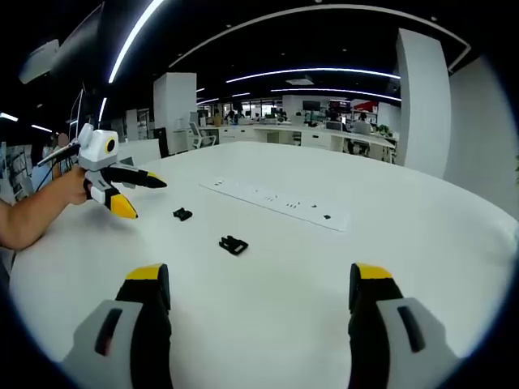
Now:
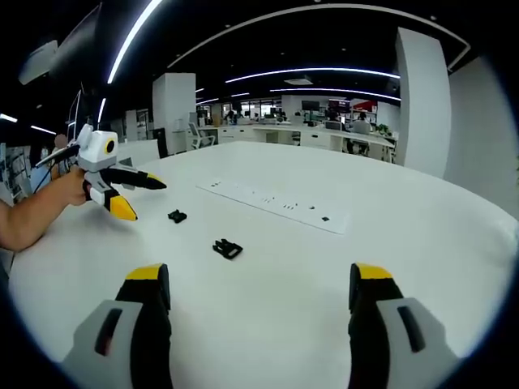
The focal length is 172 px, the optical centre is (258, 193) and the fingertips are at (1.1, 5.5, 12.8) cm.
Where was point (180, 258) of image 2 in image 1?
[186, 255]
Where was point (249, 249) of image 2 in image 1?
[253, 246]
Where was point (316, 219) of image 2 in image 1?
[318, 217]
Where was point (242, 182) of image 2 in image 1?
[244, 181]
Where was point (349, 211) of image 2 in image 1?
[349, 211]
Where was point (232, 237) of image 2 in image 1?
[237, 234]
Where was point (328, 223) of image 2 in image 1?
[330, 221]
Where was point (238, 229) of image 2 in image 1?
[243, 227]
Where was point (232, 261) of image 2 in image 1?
[237, 257]
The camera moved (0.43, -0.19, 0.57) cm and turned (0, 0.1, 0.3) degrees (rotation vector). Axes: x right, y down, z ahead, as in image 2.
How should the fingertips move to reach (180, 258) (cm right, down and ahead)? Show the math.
Same point in image 1: (186, 255)
Lens distortion: too large to triangulate
Depth by eye ~ 16.3 cm
Right of the camera ~ -8.4 cm
Down from the camera ~ 7.1 cm
Offset = (right, down, depth) - fingertips = (-8.4, 7.1, 16.3) - (1.1, 5.5, 12.8) = (-9.5, 1.6, 3.5) cm
Between the fingers? no
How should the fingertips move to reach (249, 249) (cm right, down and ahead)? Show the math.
Same point in image 1: (253, 246)
Lens distortion: small
With the camera's turn undone = (253, 246) rotated by (0, -0.1, -0.3) degrees = (253, 246)
Disparity in x = 253 - 249 = 4 px, too small to triangulate
Depth by eye ~ 18.1 cm
Right of the camera ~ -1.0 cm
Down from the camera ~ 6.1 cm
Offset = (right, down, depth) - fingertips = (-1.0, 6.1, 18.1) - (1.1, 5.5, 12.8) = (-2.1, 0.6, 5.3) cm
Between the fingers? no
